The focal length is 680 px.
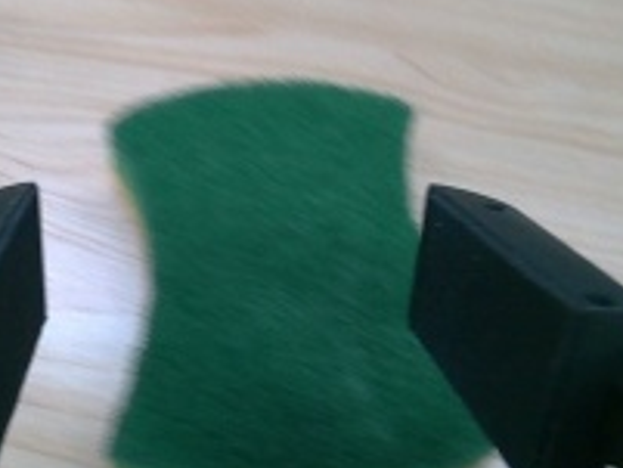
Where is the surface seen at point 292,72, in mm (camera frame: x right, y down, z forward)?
(-7, -51, 214)

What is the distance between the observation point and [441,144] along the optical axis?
20.5 centimetres

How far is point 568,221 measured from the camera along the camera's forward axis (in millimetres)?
196

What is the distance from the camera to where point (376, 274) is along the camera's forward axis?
15.6cm

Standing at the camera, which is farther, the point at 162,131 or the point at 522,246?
the point at 162,131

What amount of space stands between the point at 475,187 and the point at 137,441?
11.6 cm

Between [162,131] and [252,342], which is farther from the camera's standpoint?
[162,131]

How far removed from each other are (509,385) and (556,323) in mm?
12

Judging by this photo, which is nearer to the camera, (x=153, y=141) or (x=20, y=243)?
(x=20, y=243)

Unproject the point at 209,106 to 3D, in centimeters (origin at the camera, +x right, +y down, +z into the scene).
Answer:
(-2.7, -3.3, 17.4)

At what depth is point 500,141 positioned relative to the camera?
0.684 feet

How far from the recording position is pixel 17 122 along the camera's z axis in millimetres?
190

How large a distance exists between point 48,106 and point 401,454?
0.14 metres

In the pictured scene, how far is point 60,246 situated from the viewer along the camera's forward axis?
170mm

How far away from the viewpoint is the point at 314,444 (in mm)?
136

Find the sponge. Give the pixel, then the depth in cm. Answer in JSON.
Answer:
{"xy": [280, 289], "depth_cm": 15.1}

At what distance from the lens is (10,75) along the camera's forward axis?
0.20 meters

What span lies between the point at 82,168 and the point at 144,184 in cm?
3.5
